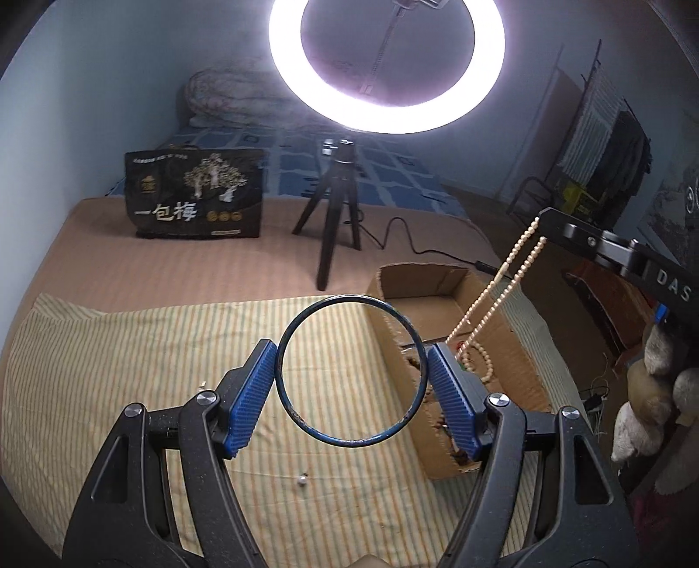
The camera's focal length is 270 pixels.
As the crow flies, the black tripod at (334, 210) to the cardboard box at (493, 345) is 29.3 centimetres.
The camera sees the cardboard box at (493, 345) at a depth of 33.8 centimetres.
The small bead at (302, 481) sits 19.3 centimetres from the camera.
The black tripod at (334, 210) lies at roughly 34.8 centimetres from the camera.
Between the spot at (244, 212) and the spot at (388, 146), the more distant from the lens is the spot at (388, 146).
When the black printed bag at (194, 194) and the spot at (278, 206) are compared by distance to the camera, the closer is the black printed bag at (194, 194).
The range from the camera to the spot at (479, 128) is 153.7 centimetres.
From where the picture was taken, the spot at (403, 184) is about 78.1 centimetres away.
